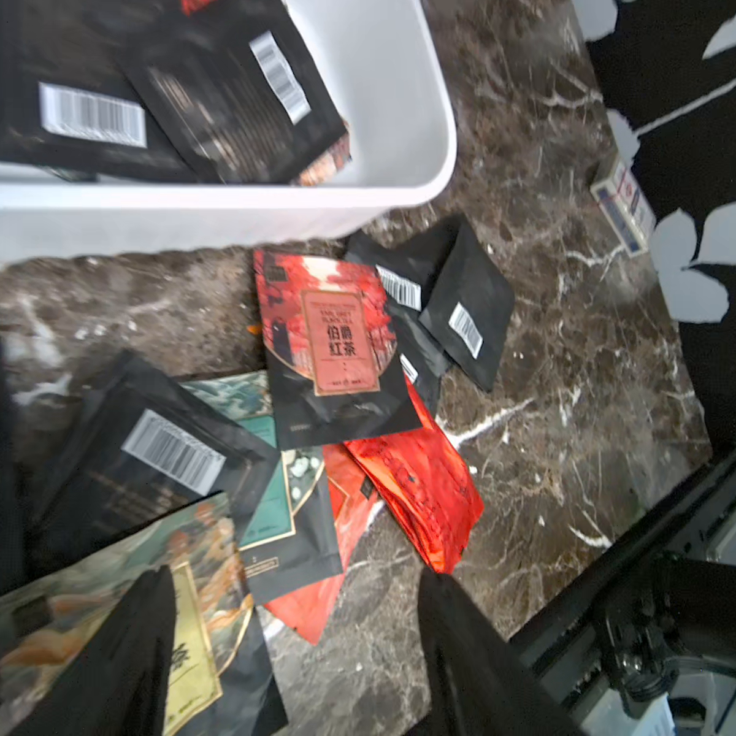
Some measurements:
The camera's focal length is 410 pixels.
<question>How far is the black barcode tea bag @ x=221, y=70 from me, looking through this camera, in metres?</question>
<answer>0.188</answer>
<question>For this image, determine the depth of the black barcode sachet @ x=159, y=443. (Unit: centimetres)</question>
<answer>15.3</answer>
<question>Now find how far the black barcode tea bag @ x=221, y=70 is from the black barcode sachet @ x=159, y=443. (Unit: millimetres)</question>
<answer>157</answer>
